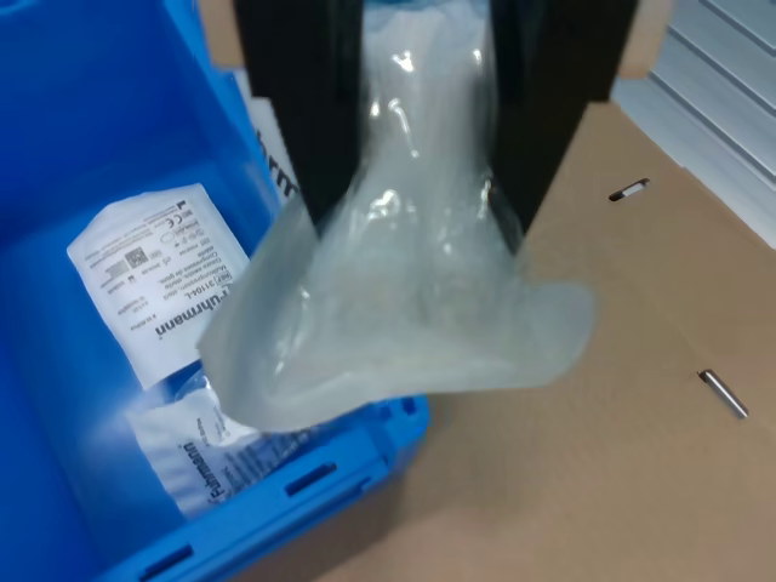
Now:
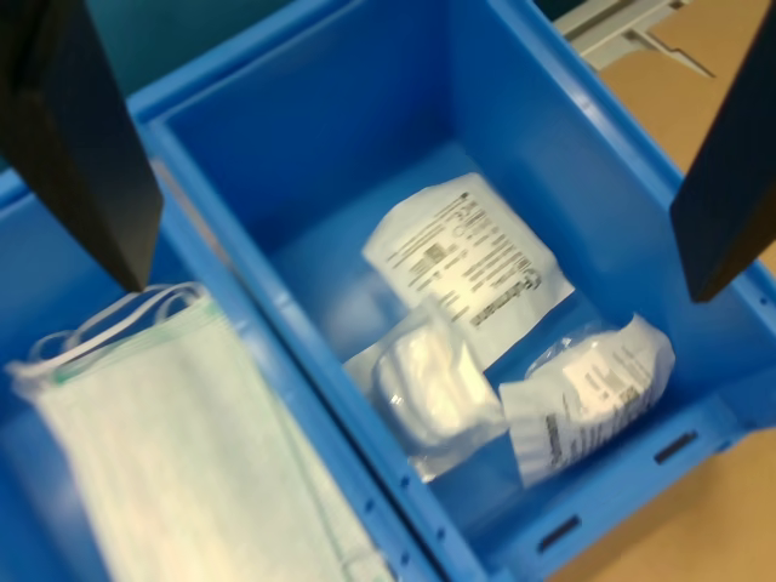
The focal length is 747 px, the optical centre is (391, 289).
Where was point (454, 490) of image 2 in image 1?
[117, 512]
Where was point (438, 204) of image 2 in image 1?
[152, 209]
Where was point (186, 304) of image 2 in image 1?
out of view
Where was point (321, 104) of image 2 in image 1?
[21, 88]
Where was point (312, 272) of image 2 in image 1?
[26, 268]
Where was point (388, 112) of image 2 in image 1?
[117, 109]
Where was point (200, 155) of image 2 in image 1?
out of view
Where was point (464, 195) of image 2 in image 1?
[181, 204]
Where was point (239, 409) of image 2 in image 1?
out of view
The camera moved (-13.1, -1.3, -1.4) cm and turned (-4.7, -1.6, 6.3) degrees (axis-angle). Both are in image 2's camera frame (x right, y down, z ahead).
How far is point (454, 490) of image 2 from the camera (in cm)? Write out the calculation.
In image 1: (117, 512)
Lens distortion: small
With the camera's turn undone = (117, 512) rotated by (4.7, 1.6, -6.3) degrees = (168, 472)
Disparity in x = 168 - 454 = -286 px
Pixels from centre = 168 - 391 = -223 px
Depth = (focal length × move right - pixels from centre × move ahead) / disparity = (747 × (-13.1) - (-223) × (-1.4)) / (-286) = (-9785.7 - 312.2) / (-286) = -10097.9 / (-286) = 35.3 cm
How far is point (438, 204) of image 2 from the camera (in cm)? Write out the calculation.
In image 1: (152, 209)
Lens distortion: small
With the camera's turn undone = (152, 209) rotated by (4.7, 1.6, -6.3) degrees = (162, 173)
Disparity in x = 162 - 438 = -276 px
Pixels from centre = 162 - 391 = -229 px
Depth = (focal length × move right - pixels from centre × move ahead) / disparity = (747 × (-13.1) - (-229) × (-1.4)) / (-276) = (-9785.7 - 320.6) / (-276) = -10106.3 / (-276) = 36.6 cm
